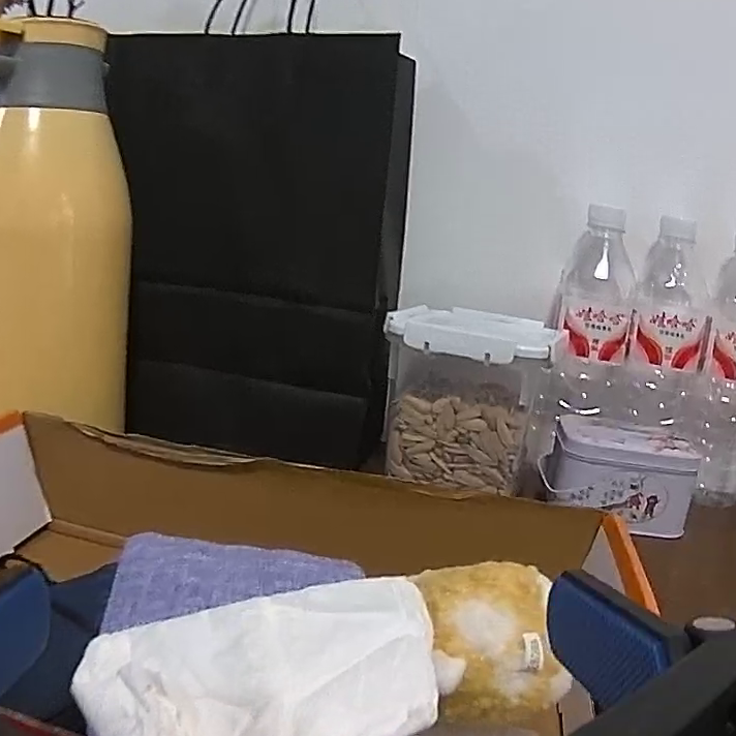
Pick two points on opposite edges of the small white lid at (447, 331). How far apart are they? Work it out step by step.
Real size ≈ 11.6 cm
Endpoints: (385, 321), (552, 348)
Apparent size = √((552 - 385)² + (348 - 321)²) = 169 px
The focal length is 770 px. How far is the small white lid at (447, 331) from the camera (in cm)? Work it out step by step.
Depth = focal length · real size / apparent size = 770 · 11.6 / 169 = 52.9 cm
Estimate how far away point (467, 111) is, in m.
0.598
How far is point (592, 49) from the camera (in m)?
0.557
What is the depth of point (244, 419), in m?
0.584
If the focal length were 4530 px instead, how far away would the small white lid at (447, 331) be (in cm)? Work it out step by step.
Depth = focal length · real size / apparent size = 4530 · 11.6 / 169 = 310.9 cm
